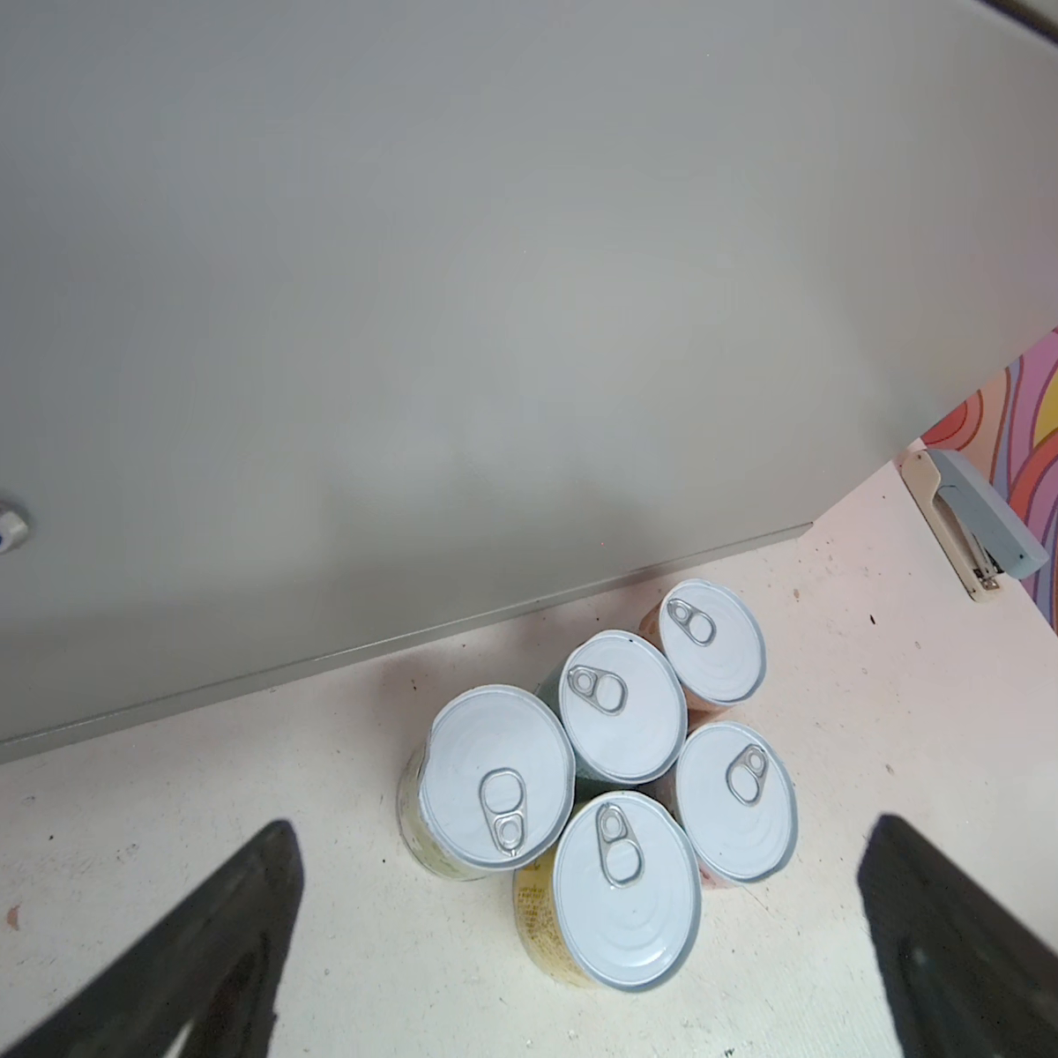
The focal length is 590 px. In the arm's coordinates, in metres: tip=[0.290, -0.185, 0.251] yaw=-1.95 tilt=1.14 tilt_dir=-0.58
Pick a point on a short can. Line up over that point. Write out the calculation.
Short can: at (490, 777)
Going straight down, the gripper lands at: (372, 942)
Error right in the picture ≈ 0.033 m
Error up in the picture ≈ 0.056 m
Picture right, in the arm's axes = (cos(yaw), sin(yaw)) = (cos(-1.95), sin(-1.95)) = (-0.370, -0.929)
Picture up, in the arm's axes = (-sin(yaw), cos(yaw)) = (0.929, -0.370)
Move = error right × picture right + error up × picture up = 0.033 × (-0.370, -0.929) + 0.056 × (0.929, -0.370) = (0.040, -0.051) m
Goal = tip + move = (0.290, -0.185) + (0.040, -0.051) = (0.330, -0.236) m
Length of the move = √(0.040² + (-0.051)²) = 0.065 m
Lined up to begin with (within 0.02 m)? 0.065 ≥ 0.02, so no
